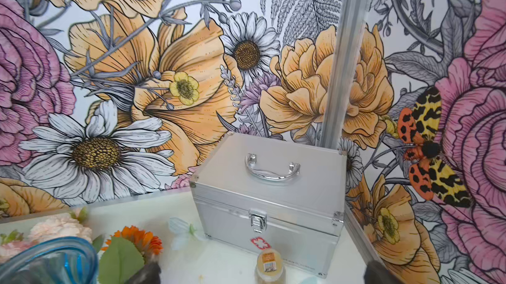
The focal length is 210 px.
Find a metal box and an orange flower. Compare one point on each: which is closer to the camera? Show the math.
Metal box: at (268, 187), depth ~ 33.5 cm
Orange flower: at (148, 243), depth ~ 38.8 cm
Depths: 33.5 < 38.8
Closer: metal box
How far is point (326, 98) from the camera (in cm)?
53.0
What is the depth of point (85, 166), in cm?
49.2
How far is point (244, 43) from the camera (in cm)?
42.2
